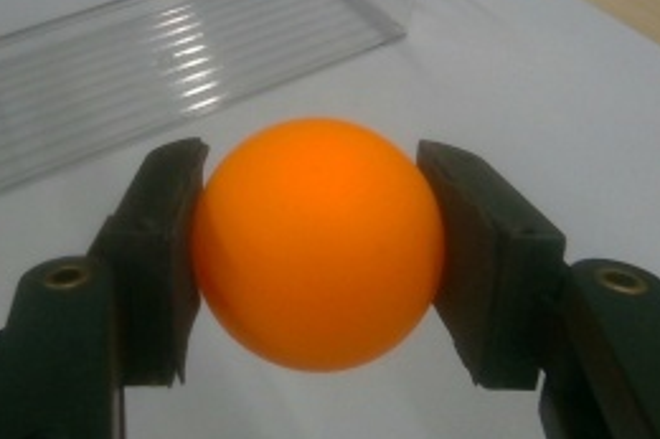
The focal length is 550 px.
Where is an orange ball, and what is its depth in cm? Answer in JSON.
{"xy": [316, 227], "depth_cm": 7.0}
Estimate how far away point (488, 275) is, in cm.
7.0
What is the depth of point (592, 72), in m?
0.279
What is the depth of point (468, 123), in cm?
25.8
